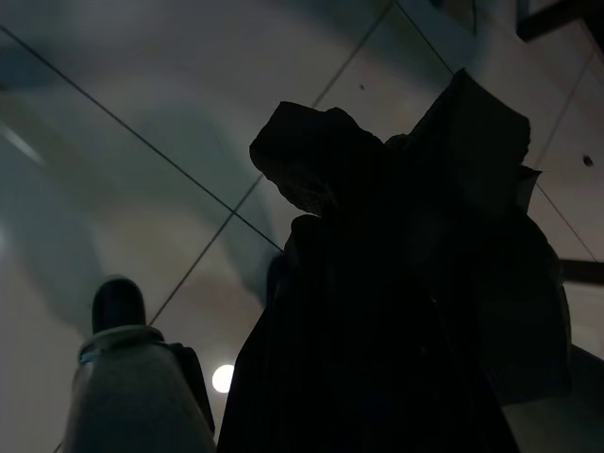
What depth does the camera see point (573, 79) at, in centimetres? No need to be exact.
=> 108 cm
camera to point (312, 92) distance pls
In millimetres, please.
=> 673 mm
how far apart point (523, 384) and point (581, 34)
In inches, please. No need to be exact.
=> 55 in
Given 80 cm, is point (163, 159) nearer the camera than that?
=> Yes
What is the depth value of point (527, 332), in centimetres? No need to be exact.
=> 9 cm
